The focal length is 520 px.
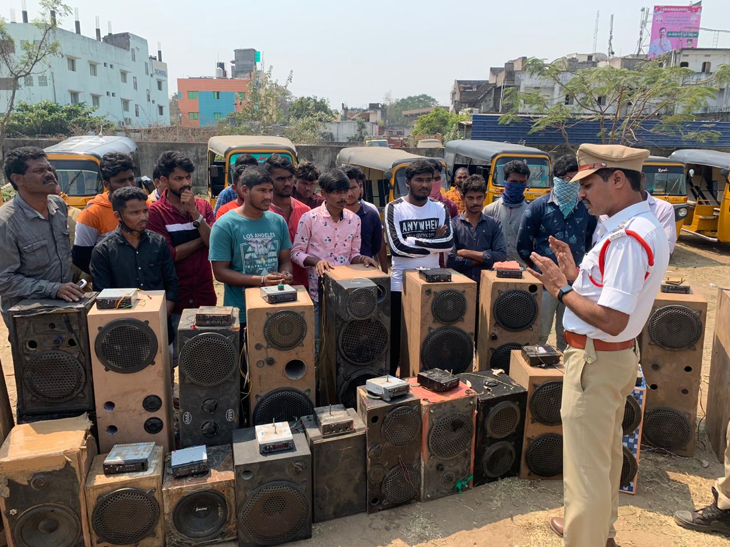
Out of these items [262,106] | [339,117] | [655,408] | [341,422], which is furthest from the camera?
[339,117]

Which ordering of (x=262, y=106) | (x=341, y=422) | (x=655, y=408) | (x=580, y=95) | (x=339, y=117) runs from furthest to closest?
(x=339, y=117) > (x=262, y=106) > (x=580, y=95) > (x=655, y=408) > (x=341, y=422)

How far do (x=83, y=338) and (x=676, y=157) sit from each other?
1329 centimetres

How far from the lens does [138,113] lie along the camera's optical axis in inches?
1711

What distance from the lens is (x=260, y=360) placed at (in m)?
3.19

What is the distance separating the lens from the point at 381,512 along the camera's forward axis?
126 inches

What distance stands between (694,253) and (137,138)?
19614mm

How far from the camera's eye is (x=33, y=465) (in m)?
2.59

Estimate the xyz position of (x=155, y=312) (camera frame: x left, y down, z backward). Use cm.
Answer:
(118, 22, -295)

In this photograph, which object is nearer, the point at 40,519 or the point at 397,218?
the point at 40,519

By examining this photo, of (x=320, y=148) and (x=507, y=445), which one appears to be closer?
(x=507, y=445)

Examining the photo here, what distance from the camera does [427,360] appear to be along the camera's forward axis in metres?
3.75

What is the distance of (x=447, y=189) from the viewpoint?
1116cm

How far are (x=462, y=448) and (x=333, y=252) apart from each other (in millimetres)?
1742

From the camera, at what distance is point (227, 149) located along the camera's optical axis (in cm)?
968

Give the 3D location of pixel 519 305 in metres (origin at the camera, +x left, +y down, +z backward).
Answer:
(-1.13, 0.23, -3.81)

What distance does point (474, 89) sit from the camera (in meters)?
42.3

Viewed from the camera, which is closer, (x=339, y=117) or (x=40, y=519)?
(x=40, y=519)

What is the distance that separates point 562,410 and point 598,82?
17.3 metres

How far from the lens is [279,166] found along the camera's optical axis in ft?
14.4

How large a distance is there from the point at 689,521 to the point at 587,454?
1.26 metres

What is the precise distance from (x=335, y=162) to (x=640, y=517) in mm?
16234

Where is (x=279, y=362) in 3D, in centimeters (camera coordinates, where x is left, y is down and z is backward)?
(53, 55, -322)
